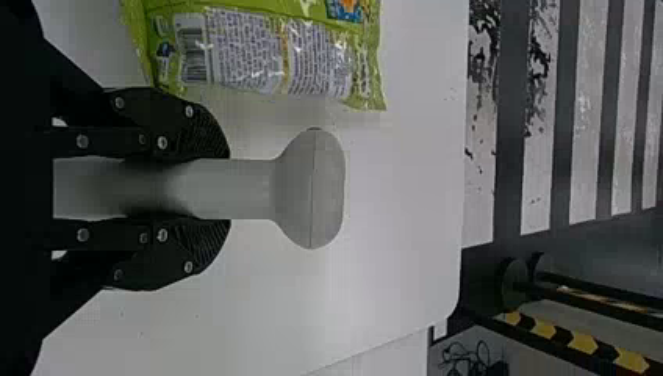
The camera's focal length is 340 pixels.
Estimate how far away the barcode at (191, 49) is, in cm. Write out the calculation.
Physical size ~ 3.3 cm
Opposite edges: (190, 29), (195, 82)
Apparent size = sqrt((195 - 190)**2 + (82 - 29)**2) = 53 px
Distance from the camera = focal length * physical size / apparent size = 340 * 3.3 / 53 = 21.2 cm
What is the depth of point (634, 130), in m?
3.289
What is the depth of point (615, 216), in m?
3.108
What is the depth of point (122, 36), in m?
0.241
